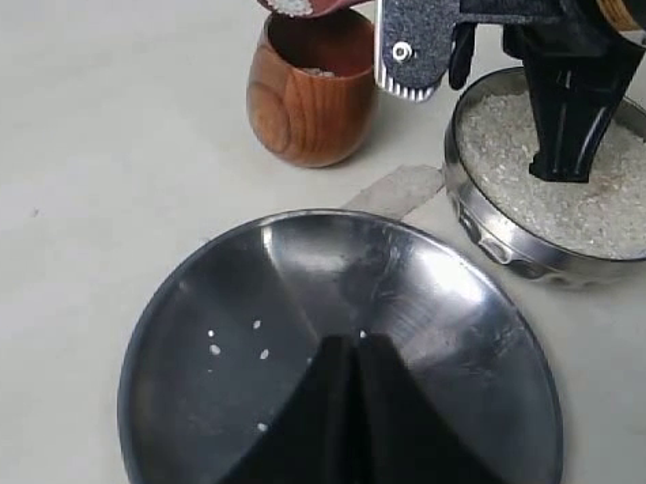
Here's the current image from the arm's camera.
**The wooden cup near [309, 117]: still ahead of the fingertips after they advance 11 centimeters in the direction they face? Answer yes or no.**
Yes.

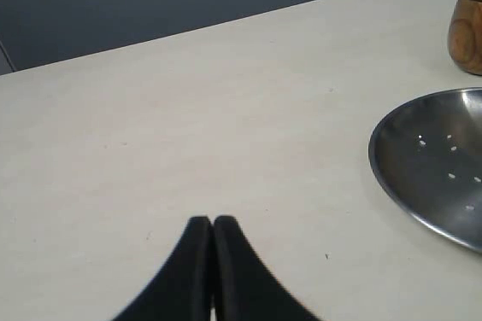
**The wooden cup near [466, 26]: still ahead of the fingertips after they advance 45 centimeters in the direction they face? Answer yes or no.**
No.

